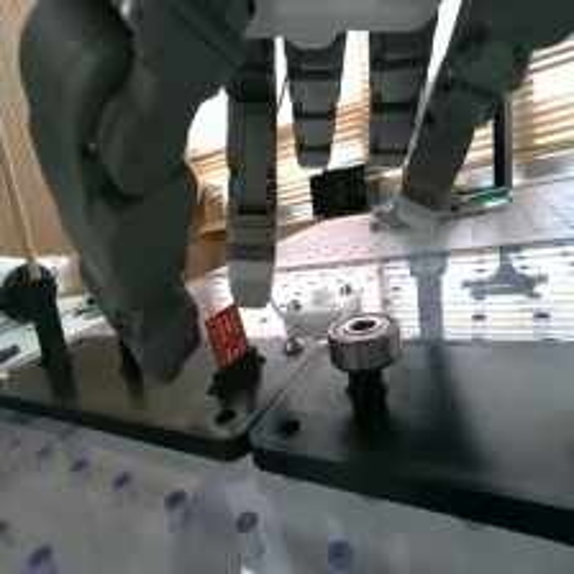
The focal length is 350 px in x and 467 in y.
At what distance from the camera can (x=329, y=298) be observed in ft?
0.72

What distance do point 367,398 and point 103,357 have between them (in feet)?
0.55

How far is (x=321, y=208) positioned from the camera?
2.61 metres

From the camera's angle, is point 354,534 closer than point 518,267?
Yes

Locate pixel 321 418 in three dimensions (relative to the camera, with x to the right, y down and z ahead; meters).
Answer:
(0.010, 0.031, 0.109)

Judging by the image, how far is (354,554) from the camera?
76 millimetres

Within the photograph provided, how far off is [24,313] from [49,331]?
71.0 cm

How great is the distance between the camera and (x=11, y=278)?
0.78 meters

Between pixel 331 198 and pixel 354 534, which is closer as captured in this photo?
pixel 354 534

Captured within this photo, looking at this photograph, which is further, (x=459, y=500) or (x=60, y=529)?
(x=60, y=529)

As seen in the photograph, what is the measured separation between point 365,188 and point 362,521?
2465 mm

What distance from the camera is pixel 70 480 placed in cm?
12.1

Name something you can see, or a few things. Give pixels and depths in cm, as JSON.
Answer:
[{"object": "metal bearing", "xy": [365, 342], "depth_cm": 10.8}, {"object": "small red pcb board", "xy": [229, 334], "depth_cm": 14.8}, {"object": "black plate", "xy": [436, 411], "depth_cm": 10.1}]

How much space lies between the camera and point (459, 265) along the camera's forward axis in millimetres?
259

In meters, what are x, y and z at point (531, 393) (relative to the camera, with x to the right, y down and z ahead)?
(0.069, 0.023, 0.099)

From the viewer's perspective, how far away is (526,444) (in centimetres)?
8.3

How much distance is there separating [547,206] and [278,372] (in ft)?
1.31

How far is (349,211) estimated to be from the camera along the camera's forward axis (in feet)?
8.16
